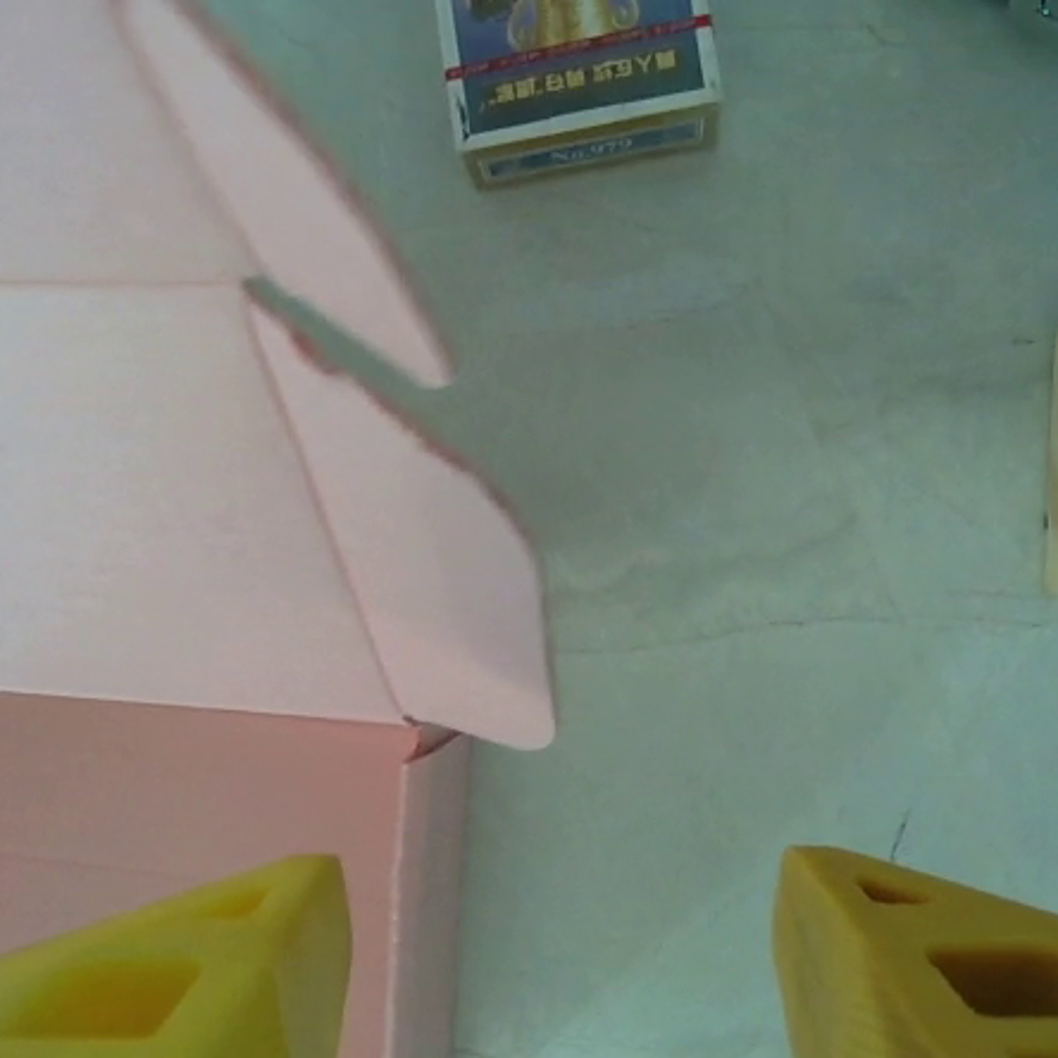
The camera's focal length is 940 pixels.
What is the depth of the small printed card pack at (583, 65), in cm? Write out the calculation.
Actual span ≈ 6.0 cm
Endpoints: (444, 83), (714, 49)
Span in pixels = √((714 - 444)² + (83 - 49)²) = 272 px
Distance from the camera = focal length × actual span / span in pixels = 940 × 6.0 / 272 = 20.7 cm
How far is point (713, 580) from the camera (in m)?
0.22
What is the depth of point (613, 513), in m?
0.22
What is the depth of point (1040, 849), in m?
0.21
